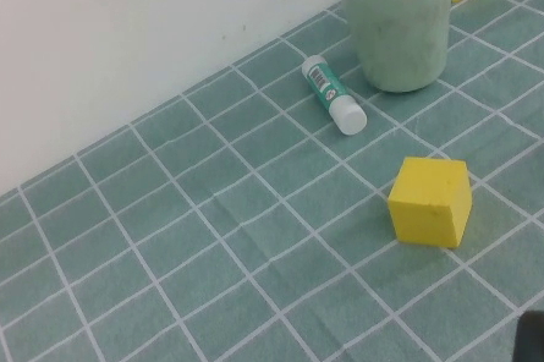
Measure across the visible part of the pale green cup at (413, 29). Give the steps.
Real span ≈ 6.3 cm
Opposite edges: (352, 40), (448, 24)
Span in the image = √((448 − 352)² + (40 − 24)²) = 97 px
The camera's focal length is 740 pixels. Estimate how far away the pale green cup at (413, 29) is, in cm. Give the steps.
Distance from the camera = focal length × real span / span in the image = 740 × 6.3 / 97 = 48.1 cm
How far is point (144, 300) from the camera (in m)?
0.450
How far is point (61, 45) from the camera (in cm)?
53.9
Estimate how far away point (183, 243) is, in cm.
47.6
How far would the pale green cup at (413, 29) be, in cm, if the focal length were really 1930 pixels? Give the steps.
Distance from the camera = focal length × real span / span in the image = 1930 × 6.3 / 97 = 125.4 cm
